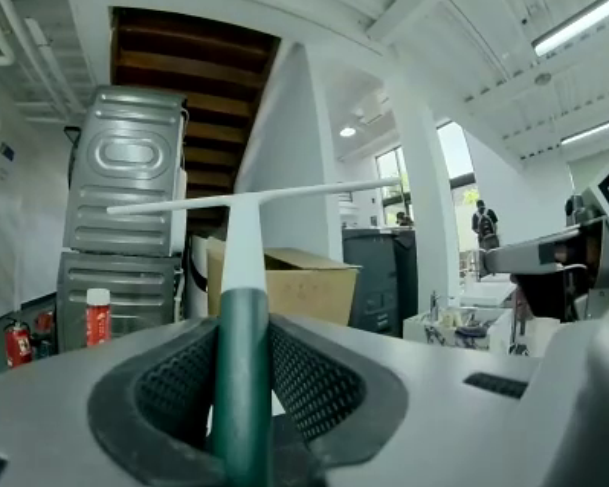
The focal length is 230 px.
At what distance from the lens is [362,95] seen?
2222mm

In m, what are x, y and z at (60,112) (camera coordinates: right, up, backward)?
(-2.420, 1.305, -1.237)

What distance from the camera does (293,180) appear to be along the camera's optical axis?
1.605 metres

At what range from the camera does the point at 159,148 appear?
846 mm

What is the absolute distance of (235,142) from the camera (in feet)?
6.490

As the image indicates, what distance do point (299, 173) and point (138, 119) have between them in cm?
105.6

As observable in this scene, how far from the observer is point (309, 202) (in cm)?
146.1

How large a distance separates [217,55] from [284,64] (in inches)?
23.79

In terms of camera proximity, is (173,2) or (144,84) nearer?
(173,2)

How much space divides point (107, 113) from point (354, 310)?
1764 mm

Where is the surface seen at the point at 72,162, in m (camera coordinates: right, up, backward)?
(-1.012, 0.337, -0.642)

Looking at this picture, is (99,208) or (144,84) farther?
(144,84)

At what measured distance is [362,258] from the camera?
5.156ft

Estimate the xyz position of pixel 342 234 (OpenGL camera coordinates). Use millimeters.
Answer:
(241, 56, -1498)

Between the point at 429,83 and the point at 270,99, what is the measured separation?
1.770 metres

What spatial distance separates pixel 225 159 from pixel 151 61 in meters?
1.147

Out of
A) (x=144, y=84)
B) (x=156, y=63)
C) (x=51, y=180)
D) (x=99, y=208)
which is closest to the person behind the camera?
(x=99, y=208)

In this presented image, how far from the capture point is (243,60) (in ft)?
4.686

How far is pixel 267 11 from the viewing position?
102.2 centimetres

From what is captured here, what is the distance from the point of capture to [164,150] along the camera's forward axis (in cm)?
85.9

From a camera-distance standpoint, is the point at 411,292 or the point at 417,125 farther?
the point at 411,292

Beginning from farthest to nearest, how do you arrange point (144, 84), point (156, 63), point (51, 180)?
point (51, 180)
point (144, 84)
point (156, 63)

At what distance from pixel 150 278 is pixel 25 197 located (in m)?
2.611
